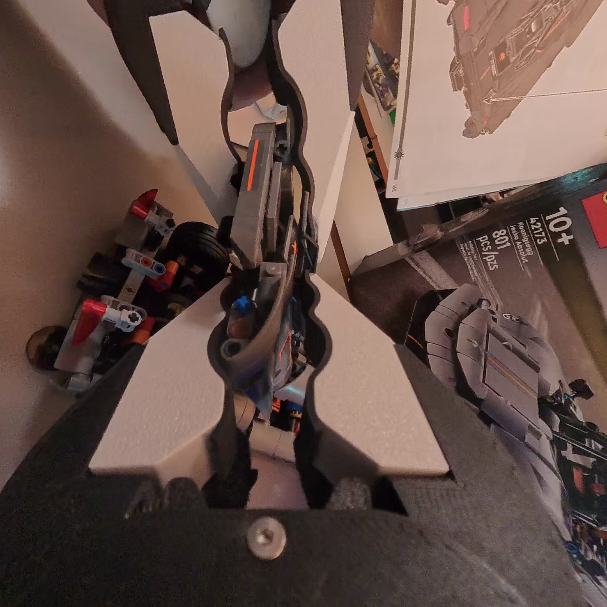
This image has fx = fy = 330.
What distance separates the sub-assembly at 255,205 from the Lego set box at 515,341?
29.1 cm
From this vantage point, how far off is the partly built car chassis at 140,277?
17.6 cm
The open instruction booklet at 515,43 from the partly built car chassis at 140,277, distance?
25.6 cm
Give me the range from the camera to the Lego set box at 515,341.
31.1 cm
